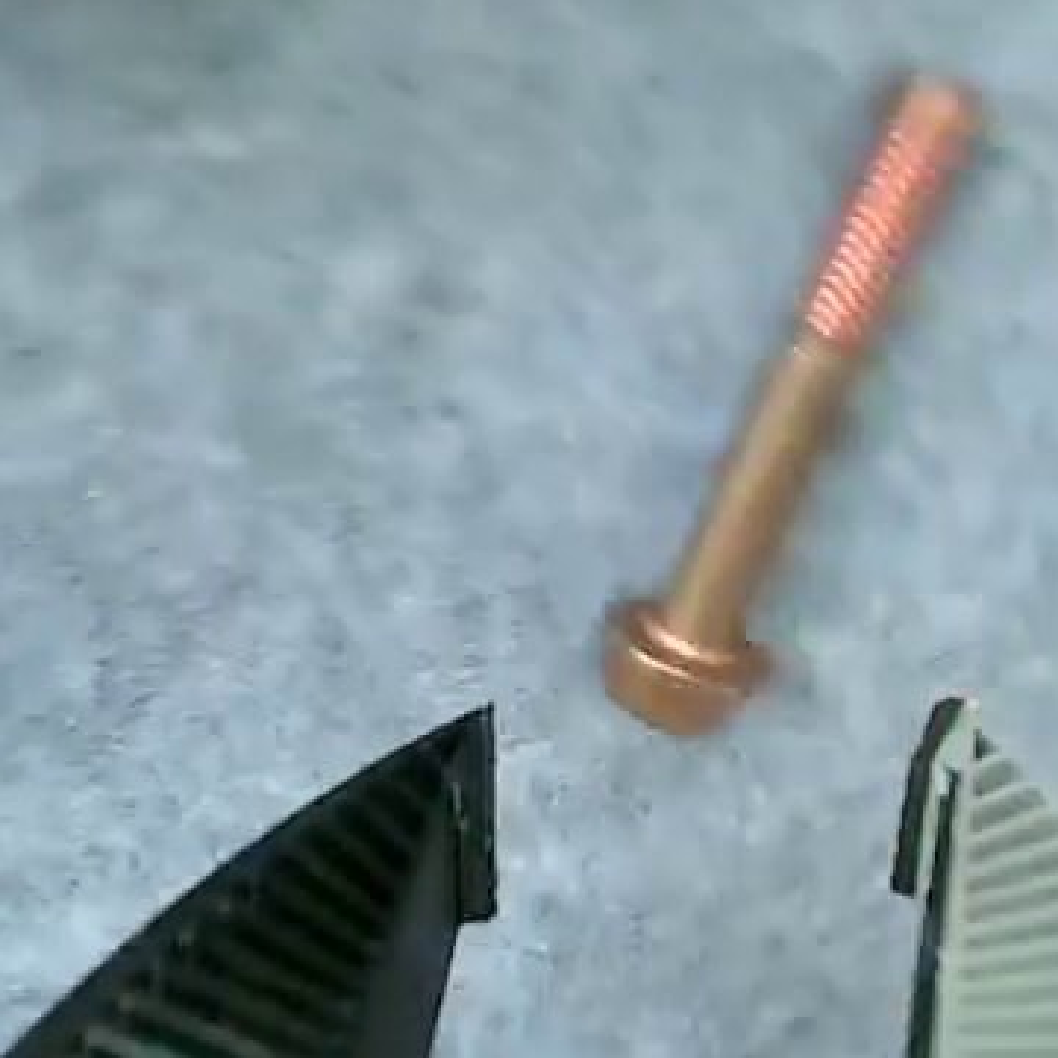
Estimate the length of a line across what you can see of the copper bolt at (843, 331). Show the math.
Real span: about 7.8 cm
Endpoints: (649, 720), (965, 89)
Span in pixels = sqrt((965 - 649)^2 + (720 - 89)^2) = 706 px
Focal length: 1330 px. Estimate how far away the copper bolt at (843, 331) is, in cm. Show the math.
Distance from the camera = focal length * real span / span in pixels = 1330 * 7.8 / 706 = 14.7 cm
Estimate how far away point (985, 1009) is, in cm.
8.6
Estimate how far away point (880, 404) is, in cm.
14.5
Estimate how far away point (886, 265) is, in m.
0.14
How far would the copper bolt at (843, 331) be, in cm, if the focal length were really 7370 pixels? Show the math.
Distance from the camera = focal length * real span / span in pixels = 7370 * 7.8 / 706 = 81.4 cm
